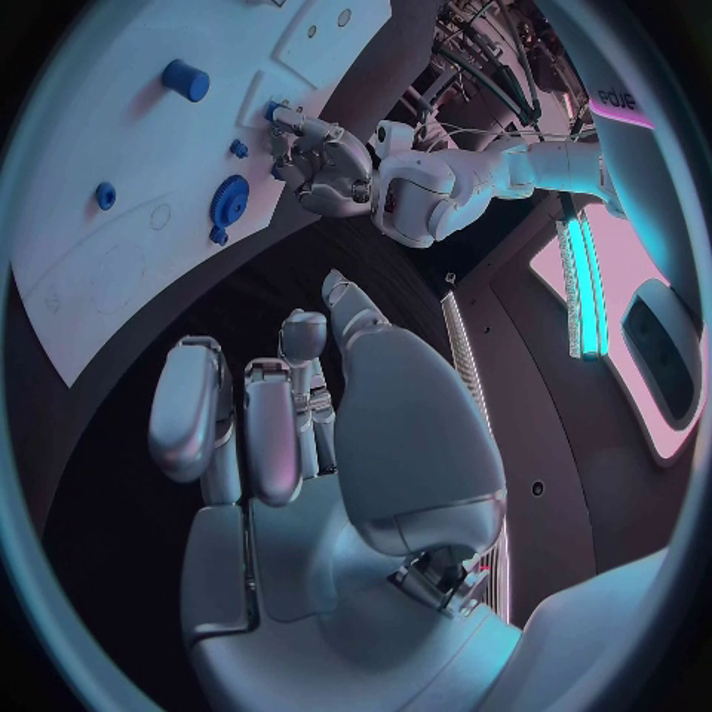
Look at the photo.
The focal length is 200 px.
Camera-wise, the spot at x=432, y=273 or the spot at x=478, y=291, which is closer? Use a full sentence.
When the spot at x=432, y=273 and the spot at x=478, y=291 are compared by distance to the camera, the closer is the spot at x=478, y=291.
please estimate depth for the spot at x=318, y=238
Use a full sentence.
The camera is separated from the spot at x=318, y=238 by 1.28 metres.
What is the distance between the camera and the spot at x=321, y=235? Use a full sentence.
In this image, the depth of the spot at x=321, y=235 is roughly 1.33 metres.
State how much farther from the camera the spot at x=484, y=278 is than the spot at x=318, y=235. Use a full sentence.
How much farther the spot at x=484, y=278 is than the spot at x=318, y=235 from the camera: 0.87 metres.
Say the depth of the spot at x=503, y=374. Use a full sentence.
The estimated depth of the spot at x=503, y=374 from the camera is 1.44 metres.
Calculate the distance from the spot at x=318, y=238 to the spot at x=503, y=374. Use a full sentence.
A string stretched from the spot at x=318, y=238 to the spot at x=503, y=374 would measure 1.75 metres.
